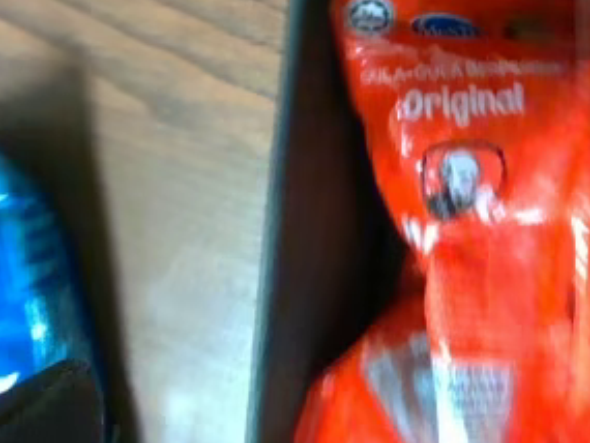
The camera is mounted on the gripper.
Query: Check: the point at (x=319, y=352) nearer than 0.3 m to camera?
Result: yep
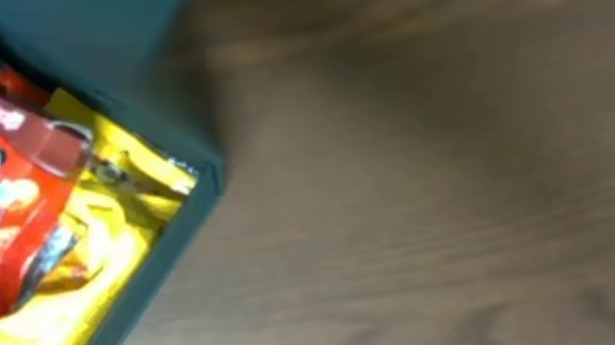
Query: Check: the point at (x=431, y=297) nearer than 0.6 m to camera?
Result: yep
